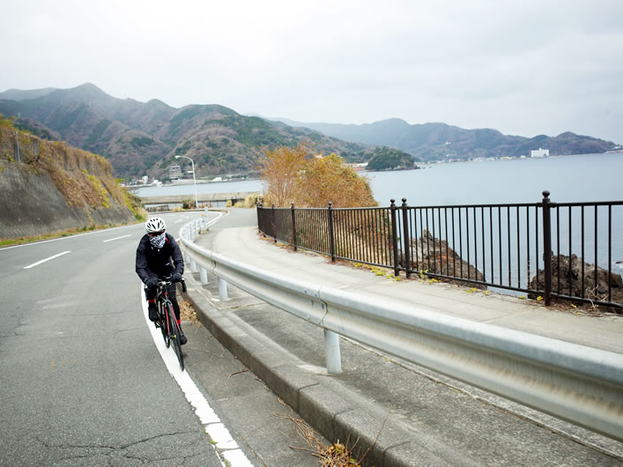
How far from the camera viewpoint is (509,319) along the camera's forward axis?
6043 millimetres

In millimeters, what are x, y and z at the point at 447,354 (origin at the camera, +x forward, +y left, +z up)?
(2772, -796, -711)

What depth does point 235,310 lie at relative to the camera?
7.25 meters

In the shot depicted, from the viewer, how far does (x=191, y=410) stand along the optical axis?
418cm

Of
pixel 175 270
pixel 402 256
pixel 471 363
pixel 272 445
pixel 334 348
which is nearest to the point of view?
pixel 471 363

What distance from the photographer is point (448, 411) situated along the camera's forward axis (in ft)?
11.3

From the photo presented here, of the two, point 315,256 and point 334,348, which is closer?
point 334,348

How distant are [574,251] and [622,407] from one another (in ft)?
108

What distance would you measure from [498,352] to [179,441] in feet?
8.24

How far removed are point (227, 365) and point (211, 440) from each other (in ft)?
5.70

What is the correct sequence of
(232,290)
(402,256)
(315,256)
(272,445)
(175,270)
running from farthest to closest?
(315,256) > (402,256) > (232,290) > (175,270) > (272,445)

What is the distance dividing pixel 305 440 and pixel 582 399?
80.6 inches

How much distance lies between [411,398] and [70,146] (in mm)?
38943

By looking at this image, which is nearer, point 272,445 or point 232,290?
point 272,445

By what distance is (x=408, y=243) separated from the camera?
928cm

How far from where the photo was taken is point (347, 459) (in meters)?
3.02

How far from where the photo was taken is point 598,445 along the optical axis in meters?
2.80

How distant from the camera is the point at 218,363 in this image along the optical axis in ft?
17.7

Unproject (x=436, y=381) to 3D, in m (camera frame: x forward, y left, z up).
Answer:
(4.04, -1.07, -1.26)

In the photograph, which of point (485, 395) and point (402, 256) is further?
point (402, 256)

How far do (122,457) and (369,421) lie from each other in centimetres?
180

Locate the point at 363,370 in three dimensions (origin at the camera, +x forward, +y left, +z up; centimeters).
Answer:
(441, -48, -127)

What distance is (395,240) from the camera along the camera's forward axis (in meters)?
9.03
